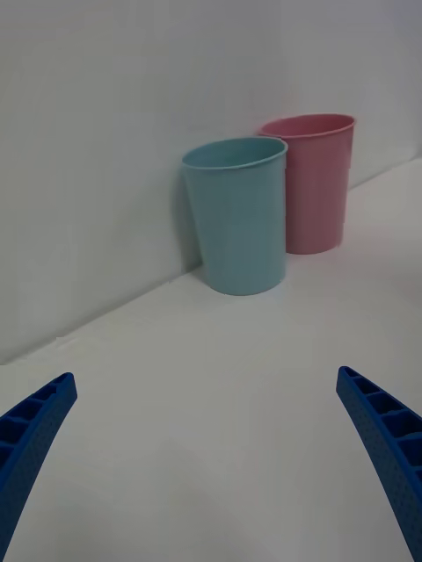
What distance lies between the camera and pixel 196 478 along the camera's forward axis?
35.2 centimetres

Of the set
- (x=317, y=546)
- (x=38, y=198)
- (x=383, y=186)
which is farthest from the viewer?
(x=383, y=186)

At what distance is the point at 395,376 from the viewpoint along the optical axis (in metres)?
0.414

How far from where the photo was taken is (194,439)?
0.387 metres

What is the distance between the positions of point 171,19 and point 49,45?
176 millimetres

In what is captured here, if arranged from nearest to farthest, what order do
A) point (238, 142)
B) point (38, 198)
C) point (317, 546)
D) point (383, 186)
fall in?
point (317, 546) < point (38, 198) < point (238, 142) < point (383, 186)

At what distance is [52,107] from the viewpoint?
0.447 m

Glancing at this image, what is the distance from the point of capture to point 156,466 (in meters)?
0.364

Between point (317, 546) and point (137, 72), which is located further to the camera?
point (137, 72)

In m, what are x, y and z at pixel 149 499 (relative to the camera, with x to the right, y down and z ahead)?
(-0.060, 0.214, 0.339)

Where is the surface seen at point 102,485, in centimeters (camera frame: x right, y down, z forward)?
(-11.2, 21.2, 35.8)

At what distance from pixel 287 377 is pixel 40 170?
0.429 metres

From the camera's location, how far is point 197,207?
530mm

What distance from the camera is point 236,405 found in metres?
0.416

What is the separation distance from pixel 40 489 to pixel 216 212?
402 millimetres

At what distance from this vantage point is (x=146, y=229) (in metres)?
0.597

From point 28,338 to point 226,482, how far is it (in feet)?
1.273

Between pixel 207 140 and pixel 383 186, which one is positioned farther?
pixel 383 186

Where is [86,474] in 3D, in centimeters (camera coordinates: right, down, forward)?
(-13.3, 20.8, 37.0)

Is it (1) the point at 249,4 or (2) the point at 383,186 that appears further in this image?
(2) the point at 383,186

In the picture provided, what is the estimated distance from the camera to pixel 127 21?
1.492ft

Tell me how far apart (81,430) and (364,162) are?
33.58 inches

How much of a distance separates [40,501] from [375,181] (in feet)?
3.146
